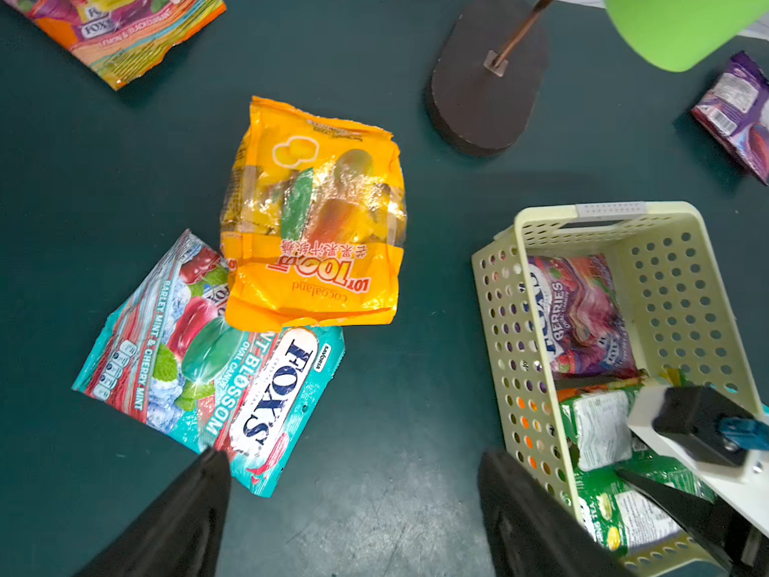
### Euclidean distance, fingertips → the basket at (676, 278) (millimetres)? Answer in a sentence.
From the end effector fingertips to the basket at (676, 278) it is 396 mm.

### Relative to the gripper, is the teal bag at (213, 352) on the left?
yes

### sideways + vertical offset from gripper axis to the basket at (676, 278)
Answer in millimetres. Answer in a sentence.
It's 316 mm right and 61 mm down in the gripper's frame.

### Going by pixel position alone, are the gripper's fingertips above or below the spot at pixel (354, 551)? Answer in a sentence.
The gripper's fingertips appear above the spot at pixel (354, 551) in the 2D image.

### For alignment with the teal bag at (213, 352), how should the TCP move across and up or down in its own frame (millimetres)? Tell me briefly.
Move the gripper 106 mm left and 71 mm down.

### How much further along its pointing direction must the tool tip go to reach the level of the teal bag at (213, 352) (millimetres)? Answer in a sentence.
The fingertips would draw level with the teal bag at (213, 352) after a forward move of 139 mm.

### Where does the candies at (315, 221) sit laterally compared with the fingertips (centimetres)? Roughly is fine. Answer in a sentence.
To line the gripper up with the candies at (315, 221), it needs to move 3 cm left.

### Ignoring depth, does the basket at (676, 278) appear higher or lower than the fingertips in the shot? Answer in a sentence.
The basket at (676, 278) is higher in the shot.

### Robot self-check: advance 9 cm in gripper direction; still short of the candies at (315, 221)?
yes

